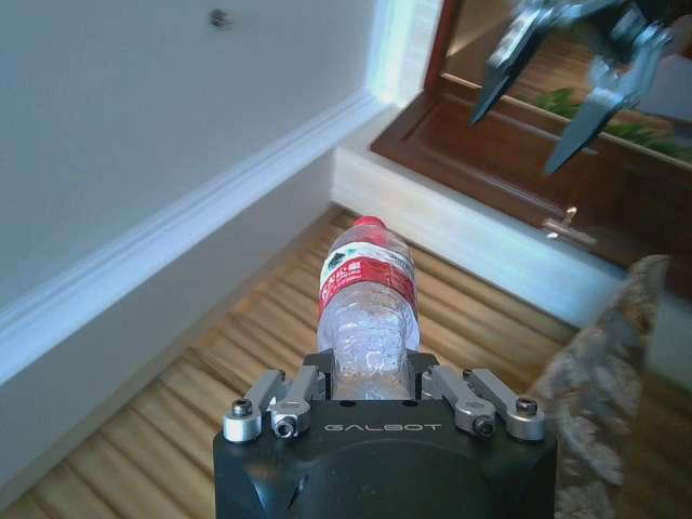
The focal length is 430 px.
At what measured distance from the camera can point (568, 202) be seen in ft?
5.416

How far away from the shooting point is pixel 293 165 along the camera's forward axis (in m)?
1.774

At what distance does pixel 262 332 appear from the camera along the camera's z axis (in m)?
2.009

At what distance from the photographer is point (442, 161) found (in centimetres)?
179.2

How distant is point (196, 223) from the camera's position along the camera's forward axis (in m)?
1.518

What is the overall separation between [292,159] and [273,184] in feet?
0.535

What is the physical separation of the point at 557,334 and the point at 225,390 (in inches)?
59.95

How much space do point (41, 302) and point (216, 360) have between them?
820 mm

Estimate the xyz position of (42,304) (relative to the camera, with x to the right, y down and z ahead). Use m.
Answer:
(-0.878, 0.117, 1.213)

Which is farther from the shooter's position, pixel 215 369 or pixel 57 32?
pixel 215 369

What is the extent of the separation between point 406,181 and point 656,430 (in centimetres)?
149.2

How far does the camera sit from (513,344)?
1978mm

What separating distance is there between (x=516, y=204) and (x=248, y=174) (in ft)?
3.558

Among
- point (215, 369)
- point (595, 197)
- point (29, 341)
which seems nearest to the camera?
point (29, 341)

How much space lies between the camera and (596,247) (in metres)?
1.585

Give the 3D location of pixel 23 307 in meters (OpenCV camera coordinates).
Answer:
(-0.909, 0.123, 1.181)

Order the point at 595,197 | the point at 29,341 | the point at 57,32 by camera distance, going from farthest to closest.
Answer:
the point at 595,197 > the point at 29,341 > the point at 57,32

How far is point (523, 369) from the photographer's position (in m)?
1.927

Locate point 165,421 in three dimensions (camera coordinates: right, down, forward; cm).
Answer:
(-74.9, 64.7, 173.9)

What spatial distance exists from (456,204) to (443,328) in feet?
1.974

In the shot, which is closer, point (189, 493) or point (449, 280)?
point (189, 493)

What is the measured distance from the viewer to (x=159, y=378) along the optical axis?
183.8 centimetres

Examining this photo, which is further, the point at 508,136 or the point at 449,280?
the point at 449,280
